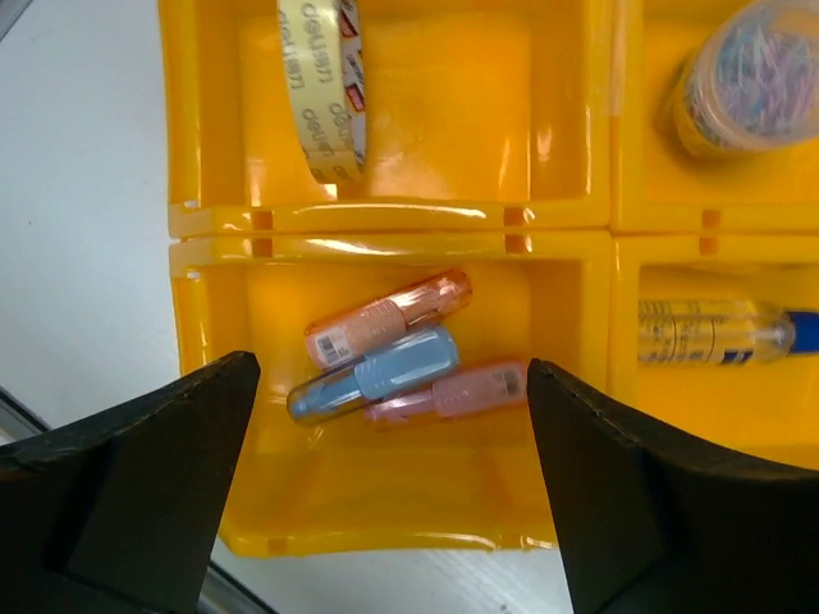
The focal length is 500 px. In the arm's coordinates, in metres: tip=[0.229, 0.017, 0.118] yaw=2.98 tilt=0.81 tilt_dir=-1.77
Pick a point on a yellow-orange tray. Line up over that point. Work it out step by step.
Yellow-orange tray: at (384, 220)
Where the gripper would land: (389, 332)
Gap right in the picture: about -0.001 m
Gap up in the picture: about 0.046 m
Picture right, in the arm's axes = (cos(yaw), sin(yaw)) = (cos(2.98), sin(2.98)) = (-0.987, 0.161)
Picture up, in the arm's axes = (-sin(yaw), cos(yaw)) = (-0.161, -0.987)
Move = gap right * picture right + gap up * picture up = -0.001 * (-0.987, 0.161) + 0.046 * (-0.161, -0.987) = (-0.006, -0.046) m
Target = tip + move = (0.229, 0.017) + (-0.006, -0.046) = (0.223, -0.029) m
Distance to move = sqrt((-0.006)^2 + (-0.046)^2) = 0.046 m
Lined up before the move (within 0.02 m)? 0.046 >= 0.02, so no
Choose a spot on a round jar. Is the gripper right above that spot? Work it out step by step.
Round jar: at (755, 77)
Where the gripper would land: (389, 332)
Gap right in the picture: about 0.149 m
Gap up in the picture: about 0.109 m
Picture right, in the arm's axes = (cos(yaw), sin(yaw)) = (cos(2.98), sin(2.98)) = (-0.987, 0.161)
Picture up, in the arm's axes = (-sin(yaw), cos(yaw)) = (-0.161, -0.987)
Move = gap right * picture right + gap up * picture up = 0.149 * (-0.987, 0.161) + 0.109 * (-0.161, -0.987) = (-0.165, -0.084) m
Target = tip + move = (0.229, 0.017) + (-0.165, -0.084) = (0.064, -0.067) m
Distance to move = sqrt((-0.165)^2 + (-0.084)^2) = 0.185 m
Lined up (within 0.02 m)? 0.185 >= 0.02, so no
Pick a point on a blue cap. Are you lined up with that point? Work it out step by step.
Blue cap: at (805, 333)
Where the gripper would land: (389, 332)
Gap right in the picture: about 0.194 m
Gap up in the picture: about 0.002 m
Picture right, in the arm's axes = (cos(yaw), sin(yaw)) = (cos(2.98), sin(2.98)) = (-0.987, 0.161)
Picture up, in the arm's axes = (-sin(yaw), cos(yaw)) = (-0.161, -0.987)
Move = gap right * picture right + gap up * picture up = 0.194 * (-0.987, 0.161) + 0.002 * (-0.161, -0.987) = (-0.192, 0.029) m
Target = tip + move = (0.229, 0.017) + (-0.192, 0.029) = (0.037, 0.046) m
Distance to move = sqrt((-0.192)^2 + 0.029^2) = 0.194 m
Lined up (within 0.02 m)? 0.194 >= 0.02, so no
